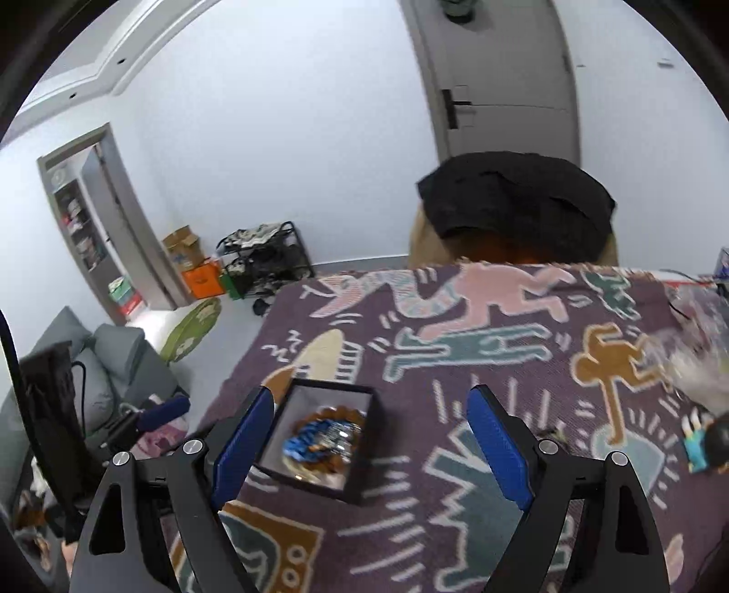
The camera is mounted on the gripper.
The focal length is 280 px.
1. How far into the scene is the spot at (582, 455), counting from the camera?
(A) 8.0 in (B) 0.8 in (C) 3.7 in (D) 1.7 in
A
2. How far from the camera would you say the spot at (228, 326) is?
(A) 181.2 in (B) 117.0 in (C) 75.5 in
C
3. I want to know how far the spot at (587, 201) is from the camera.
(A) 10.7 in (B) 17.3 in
B
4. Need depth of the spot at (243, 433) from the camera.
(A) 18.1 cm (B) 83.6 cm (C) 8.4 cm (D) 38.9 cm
C
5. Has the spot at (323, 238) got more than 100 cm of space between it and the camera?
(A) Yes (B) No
A
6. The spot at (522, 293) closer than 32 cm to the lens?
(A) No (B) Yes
A
